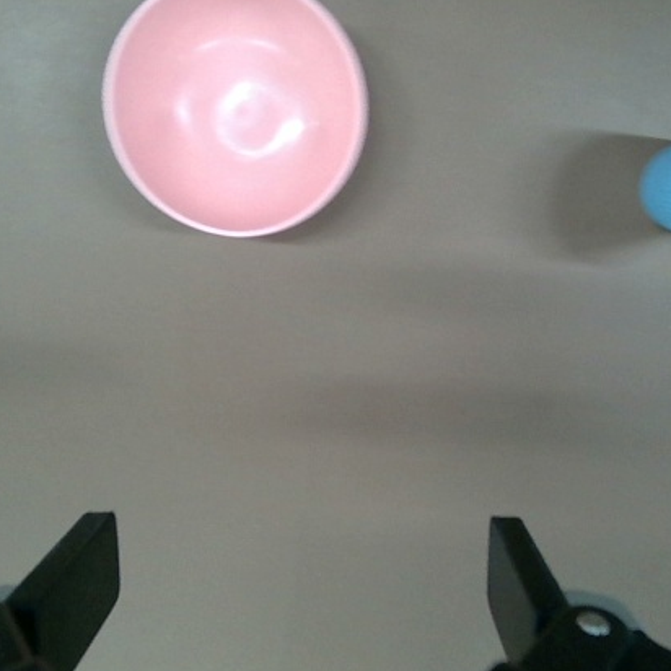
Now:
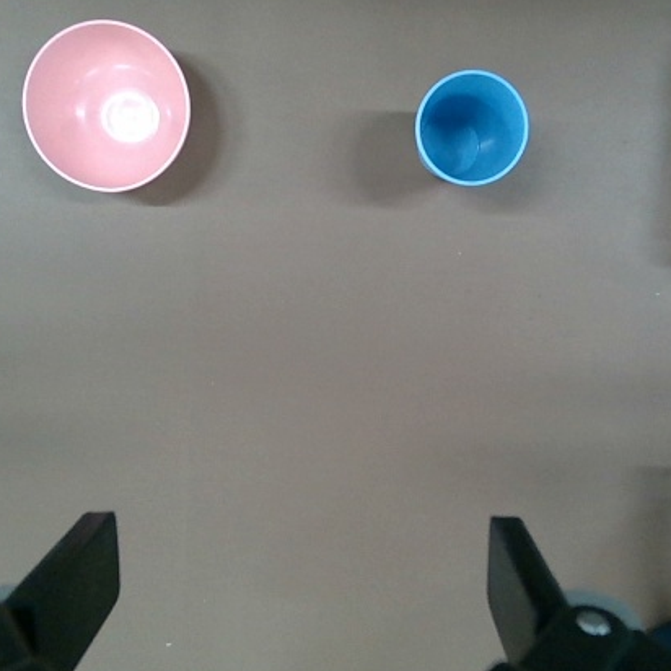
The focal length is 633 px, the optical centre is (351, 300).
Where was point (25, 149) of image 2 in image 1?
[90, 149]
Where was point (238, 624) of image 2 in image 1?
out of view
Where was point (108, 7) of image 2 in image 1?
out of view
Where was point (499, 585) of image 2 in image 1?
on the gripper
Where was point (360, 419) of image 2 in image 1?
hidden
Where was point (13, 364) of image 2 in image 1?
[64, 445]
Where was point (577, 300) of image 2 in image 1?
out of view
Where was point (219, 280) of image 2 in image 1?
[357, 348]
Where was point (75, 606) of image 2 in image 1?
on the gripper
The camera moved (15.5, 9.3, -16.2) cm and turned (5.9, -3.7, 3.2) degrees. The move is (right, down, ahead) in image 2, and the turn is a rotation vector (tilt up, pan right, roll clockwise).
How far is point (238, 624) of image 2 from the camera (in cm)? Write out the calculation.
Match in image 1: out of view, so can't triangulate
Depth by eye ≈ 61.5 cm
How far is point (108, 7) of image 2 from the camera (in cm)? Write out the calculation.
Match in image 1: out of view, so can't triangulate
Depth by eye ≈ 54.8 cm
